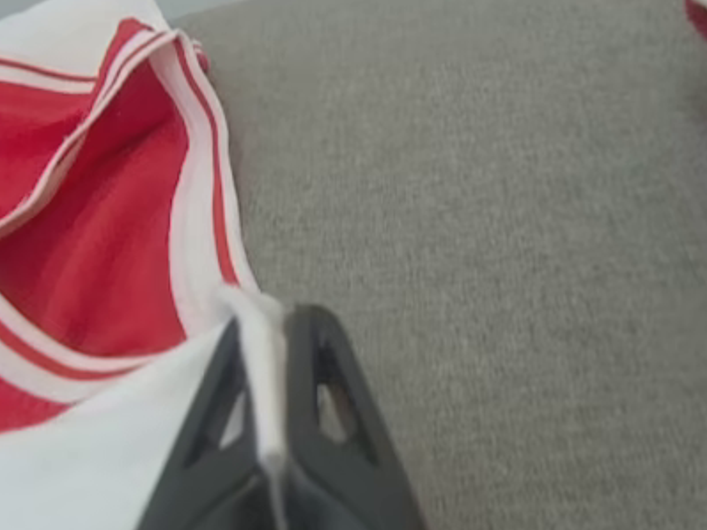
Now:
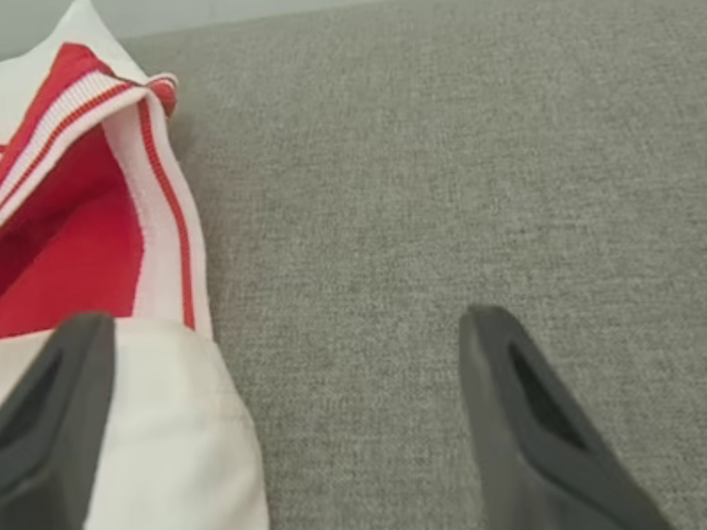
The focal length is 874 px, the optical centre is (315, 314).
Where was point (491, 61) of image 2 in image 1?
out of view
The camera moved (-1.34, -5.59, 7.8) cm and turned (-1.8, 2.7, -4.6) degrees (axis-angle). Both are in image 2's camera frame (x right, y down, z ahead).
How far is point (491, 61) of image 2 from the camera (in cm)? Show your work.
In image 1: out of view, so can't triangulate
Depth by eye: about 26.1 cm
